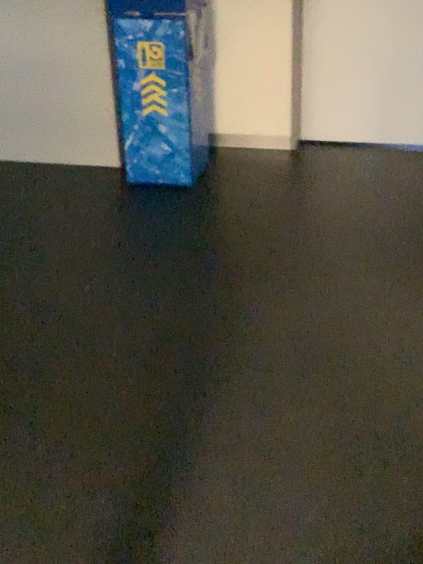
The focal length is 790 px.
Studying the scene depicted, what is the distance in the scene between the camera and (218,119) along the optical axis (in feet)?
14.5

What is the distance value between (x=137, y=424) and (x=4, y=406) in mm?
424

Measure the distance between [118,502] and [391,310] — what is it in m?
1.28

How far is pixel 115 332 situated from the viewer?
2827mm

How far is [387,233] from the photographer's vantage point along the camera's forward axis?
11.3 ft

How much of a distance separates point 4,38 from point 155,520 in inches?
115

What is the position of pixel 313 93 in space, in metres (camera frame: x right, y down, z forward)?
(0.58, -1.07, 4.41)

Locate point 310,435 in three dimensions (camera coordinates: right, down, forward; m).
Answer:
(0.29, 0.44, 2.31)

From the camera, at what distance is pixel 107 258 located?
333cm

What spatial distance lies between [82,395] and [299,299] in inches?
36.1

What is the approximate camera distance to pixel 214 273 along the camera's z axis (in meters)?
3.19

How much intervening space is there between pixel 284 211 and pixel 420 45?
1324 millimetres

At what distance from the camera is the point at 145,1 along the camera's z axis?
3.61m

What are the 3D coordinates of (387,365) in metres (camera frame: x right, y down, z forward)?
(0.58, 0.27, 2.59)

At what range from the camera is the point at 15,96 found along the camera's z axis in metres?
4.24

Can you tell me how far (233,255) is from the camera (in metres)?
3.32

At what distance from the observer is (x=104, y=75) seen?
4.08 m
